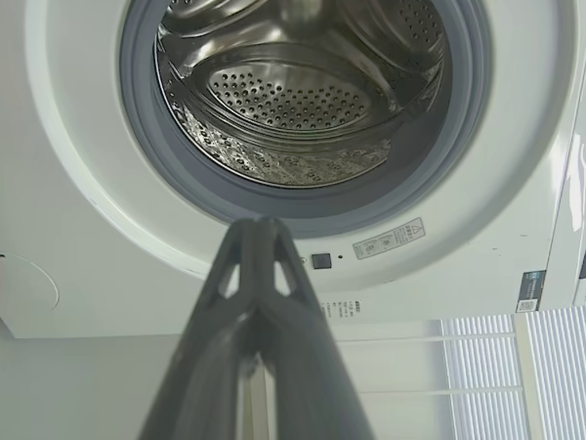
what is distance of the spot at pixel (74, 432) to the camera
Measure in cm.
83.6 centimeters
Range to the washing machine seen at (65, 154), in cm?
48.3 centimeters
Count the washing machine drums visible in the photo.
There is one washing machine drum visible.
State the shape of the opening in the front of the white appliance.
The opening is round.
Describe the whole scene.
A white front-loading washing machine fills the upper part of the view, with its round opening showing a shiny, perforated metal drum that looks empty. A grey gripper reaches up from the bottom edge toward the machine. Below the machine are pale surfaces and, at the lower right, a ribbed whitish panel.
